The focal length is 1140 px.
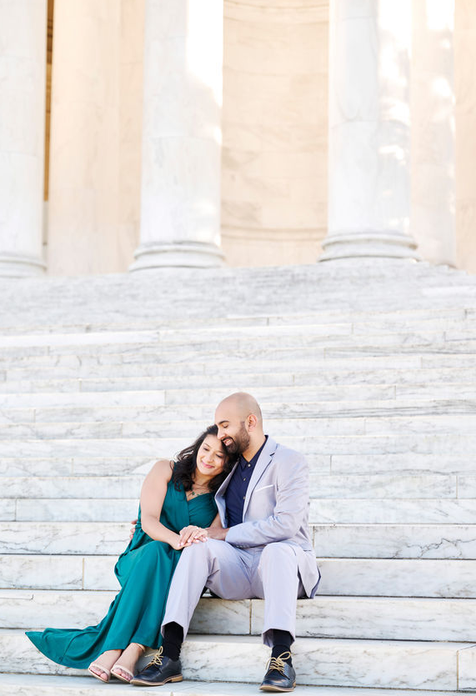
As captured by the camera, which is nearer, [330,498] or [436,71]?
[330,498]

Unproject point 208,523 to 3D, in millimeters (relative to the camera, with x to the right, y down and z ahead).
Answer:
(-350, 2099, 13707)

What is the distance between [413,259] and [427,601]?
54.1ft

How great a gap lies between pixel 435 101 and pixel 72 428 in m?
19.7

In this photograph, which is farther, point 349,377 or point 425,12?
point 425,12

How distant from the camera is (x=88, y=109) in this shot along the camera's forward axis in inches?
1469

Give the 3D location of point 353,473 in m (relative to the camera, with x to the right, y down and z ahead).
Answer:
(1.73, 1.88, 17.04)

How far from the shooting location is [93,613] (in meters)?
13.9

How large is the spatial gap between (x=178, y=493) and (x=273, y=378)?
7.34 meters

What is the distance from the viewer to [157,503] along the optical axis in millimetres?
13360

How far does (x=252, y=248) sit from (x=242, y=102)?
575 cm

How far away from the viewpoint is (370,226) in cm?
2822

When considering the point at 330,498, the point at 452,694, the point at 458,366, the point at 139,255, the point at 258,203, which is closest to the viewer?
the point at 452,694

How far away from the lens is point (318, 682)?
12138mm

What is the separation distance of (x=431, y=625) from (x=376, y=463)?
443 centimetres

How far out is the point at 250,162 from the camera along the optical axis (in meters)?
43.4

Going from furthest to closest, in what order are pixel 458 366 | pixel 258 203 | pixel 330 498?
pixel 258 203 → pixel 458 366 → pixel 330 498

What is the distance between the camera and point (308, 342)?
22.1 m

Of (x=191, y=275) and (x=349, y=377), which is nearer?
(x=349, y=377)

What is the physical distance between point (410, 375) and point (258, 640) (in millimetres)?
8293

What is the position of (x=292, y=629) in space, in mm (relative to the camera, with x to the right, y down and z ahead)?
(564, 2932, 11901)

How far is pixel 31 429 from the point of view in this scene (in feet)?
65.5

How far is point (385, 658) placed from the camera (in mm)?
12054
